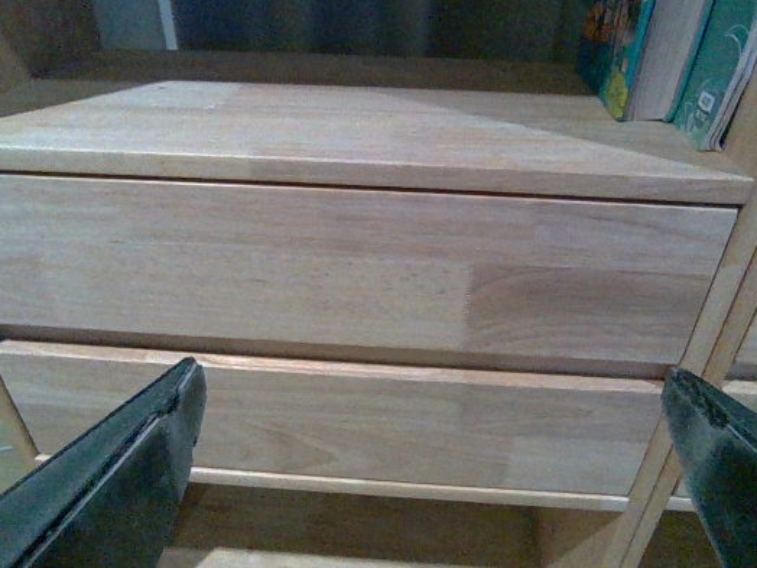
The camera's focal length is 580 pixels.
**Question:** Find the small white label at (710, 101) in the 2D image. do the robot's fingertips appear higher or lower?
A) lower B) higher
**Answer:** A

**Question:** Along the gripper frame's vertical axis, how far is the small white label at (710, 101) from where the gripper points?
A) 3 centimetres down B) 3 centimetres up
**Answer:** A

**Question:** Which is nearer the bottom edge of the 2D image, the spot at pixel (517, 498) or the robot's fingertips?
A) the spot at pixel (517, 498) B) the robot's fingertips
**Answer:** A

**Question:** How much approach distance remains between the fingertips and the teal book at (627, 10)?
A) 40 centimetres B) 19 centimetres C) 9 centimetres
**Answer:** A

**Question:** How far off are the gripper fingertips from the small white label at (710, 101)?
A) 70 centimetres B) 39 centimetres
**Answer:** B

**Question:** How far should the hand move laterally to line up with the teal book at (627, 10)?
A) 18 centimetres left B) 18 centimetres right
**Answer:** B

